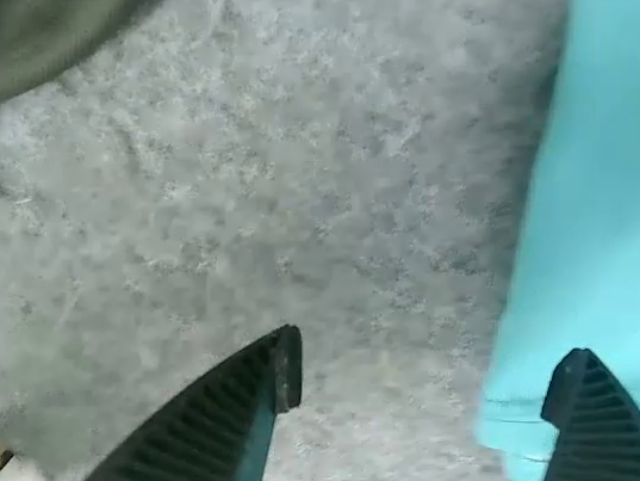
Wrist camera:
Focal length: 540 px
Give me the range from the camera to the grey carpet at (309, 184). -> 18.0 centimeters
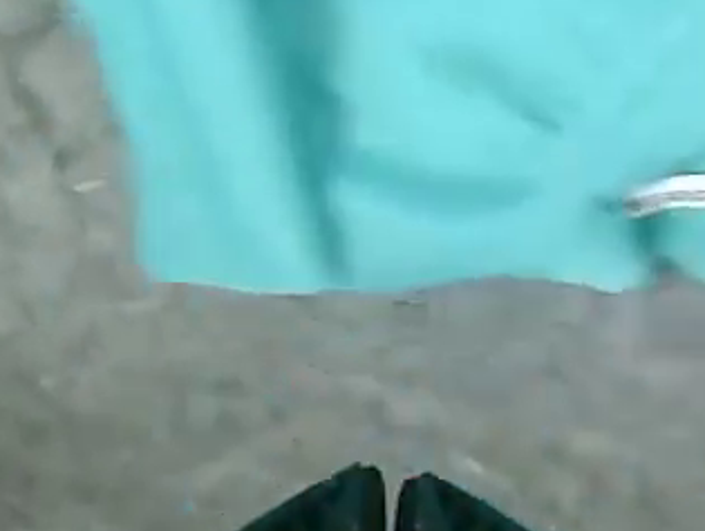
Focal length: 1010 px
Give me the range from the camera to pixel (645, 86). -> 19.0 centimeters
